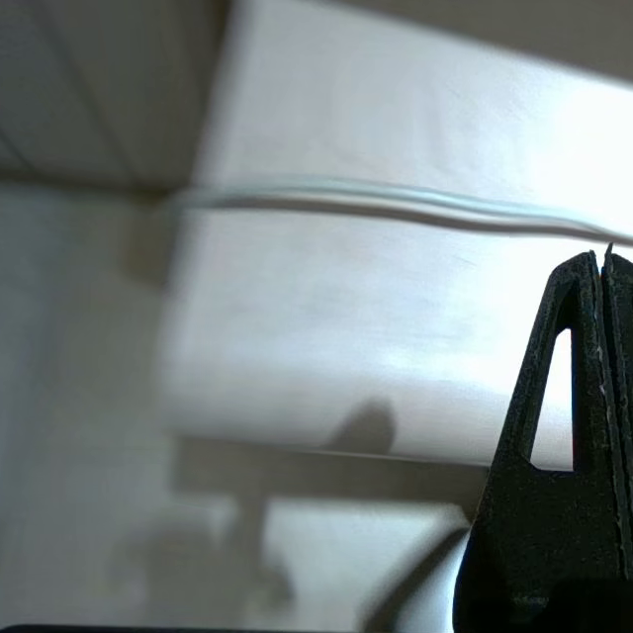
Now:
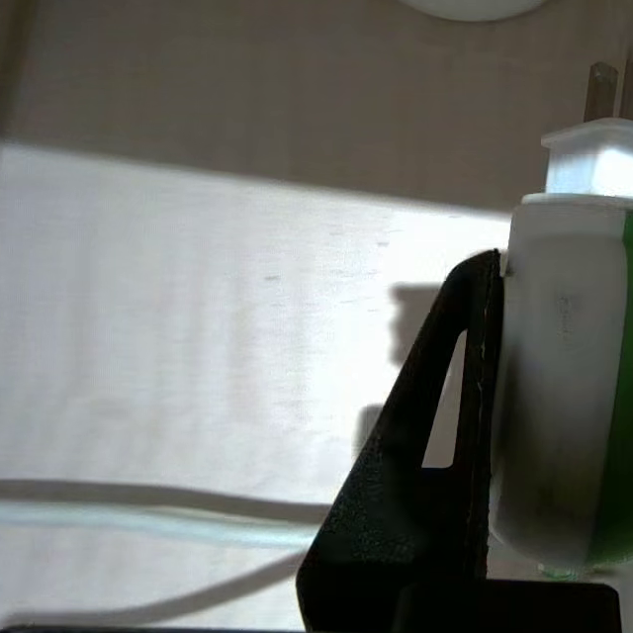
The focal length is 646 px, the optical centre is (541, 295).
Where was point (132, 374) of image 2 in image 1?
[364, 138]
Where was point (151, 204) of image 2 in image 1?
[368, 45]
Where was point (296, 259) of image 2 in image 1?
[461, 85]
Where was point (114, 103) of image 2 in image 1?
out of view
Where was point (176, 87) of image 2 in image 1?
out of view
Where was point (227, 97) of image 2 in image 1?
out of view
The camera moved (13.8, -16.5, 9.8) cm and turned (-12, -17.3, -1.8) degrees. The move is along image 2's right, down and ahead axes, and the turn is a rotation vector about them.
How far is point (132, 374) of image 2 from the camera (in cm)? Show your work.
Match in image 1: (364, 138)
Lens distortion: small
Corrected for the turn = (364, 138) rotated by (12, 17.3, 1.8) degrees = (566, -10)
Parallax in x = 566 − 132 = 434 px
Pixels from centre = 566 − 541 = 25 px
Depth = (focal length × move right − pixels from centre × move ahead) ÷ parallax = (646 × 13.8 − 25 × 9.8) ÷ 434 = (8914.8 − 245) ÷ 434 = 8669.8 ÷ 434 = 20.0 cm
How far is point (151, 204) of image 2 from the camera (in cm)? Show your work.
Match in image 1: (368, 45)
Lens distortion: small
Corrected for the turn = (368, 45) rotated by (12, 17.3, 1.8) degrees = (571, -118)
Parallax in x = 571 − 151 = 420 px
Pixels from centre = 571 − 541 = 30 px
Depth = (focal length × move right − pixels from centre × move ahead) ÷ parallax = (646 × 13.8 − 30 × 9.8) ÷ 420 = (8914.8 − 294) ÷ 420 = 8620.8 ÷ 420 = 20.5 cm
